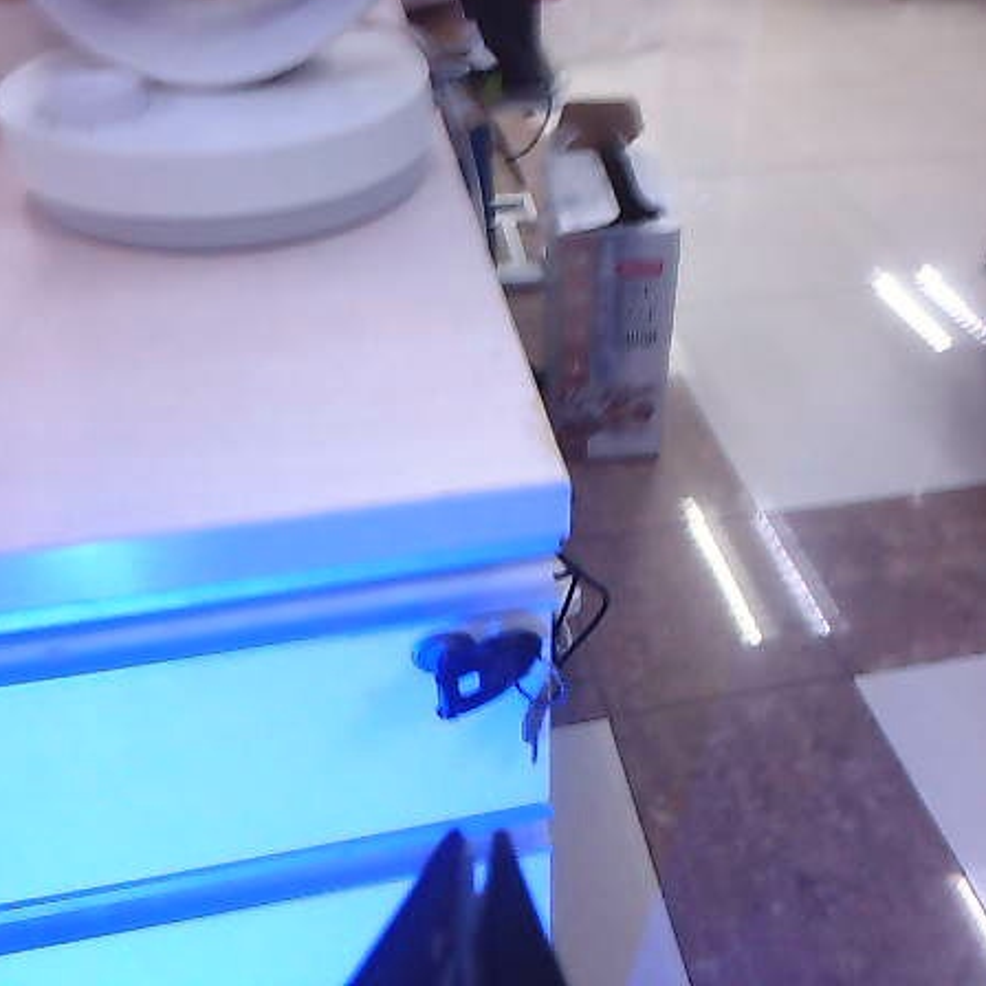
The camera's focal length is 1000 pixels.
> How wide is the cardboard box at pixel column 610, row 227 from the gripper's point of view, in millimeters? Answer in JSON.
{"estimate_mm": 178}
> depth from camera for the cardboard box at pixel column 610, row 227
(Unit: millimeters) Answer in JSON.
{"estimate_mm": 1338}
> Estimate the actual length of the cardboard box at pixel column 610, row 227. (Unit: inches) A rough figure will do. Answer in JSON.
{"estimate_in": 21}
